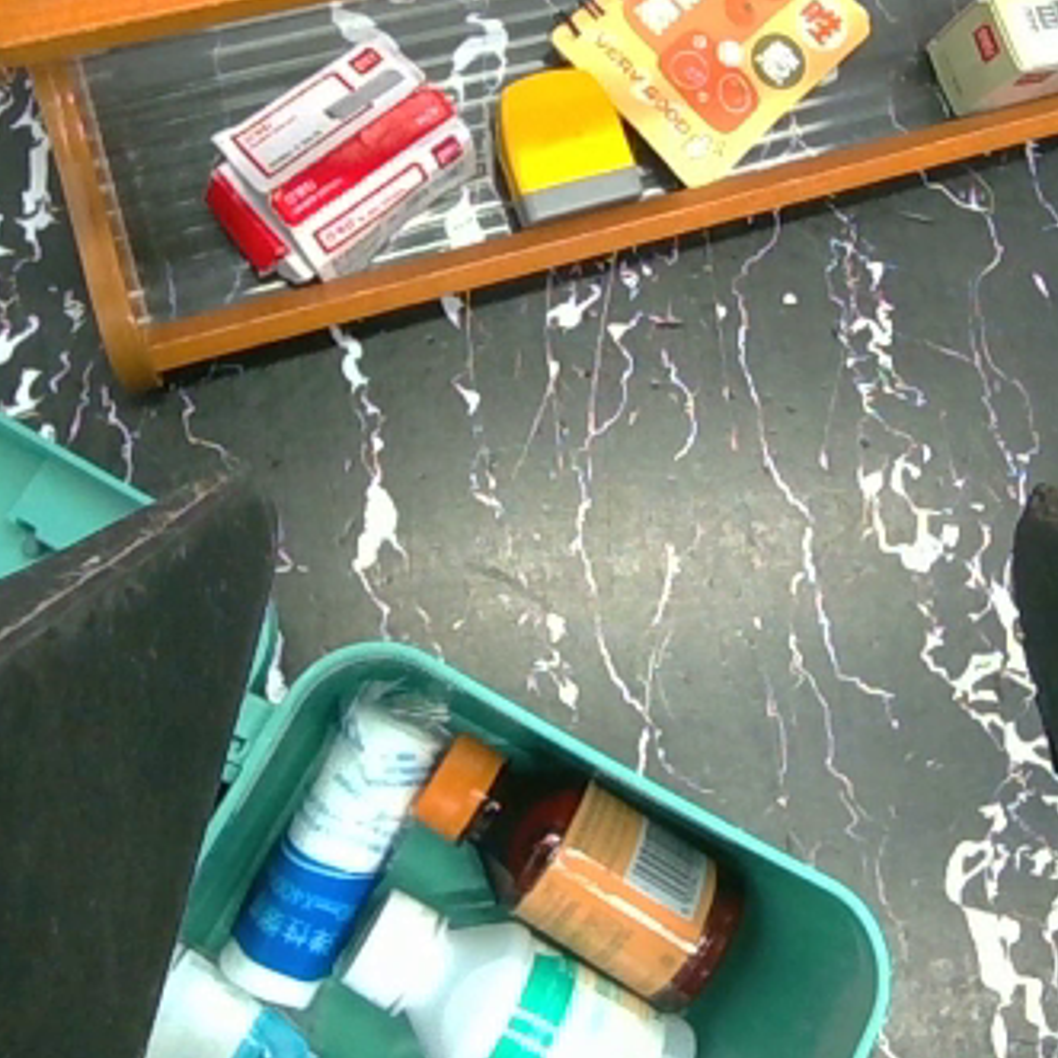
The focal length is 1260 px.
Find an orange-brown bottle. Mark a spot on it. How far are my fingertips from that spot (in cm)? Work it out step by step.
Where the fingertips would meet: at (636, 510), depth ≈ 14.9 cm
Orange-brown bottle: at (599, 877), depth ≈ 35.5 cm
Ahead = object depth − fingertip depth = 35.5 − 14.9 = 20.6 cm
Right of the fingertips ≈ -1.3 cm
Down from the fingertips ≈ 13.1 cm
Total distance = √(ahead² + right² + down²) = √(20.6² + (-1.3)² + 13.1²) = 24.4 cm
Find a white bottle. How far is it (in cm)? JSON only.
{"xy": [522, 1027], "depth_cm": 34.1}
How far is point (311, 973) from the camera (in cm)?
35.1
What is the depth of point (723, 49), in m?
0.468
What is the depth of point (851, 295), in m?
0.470
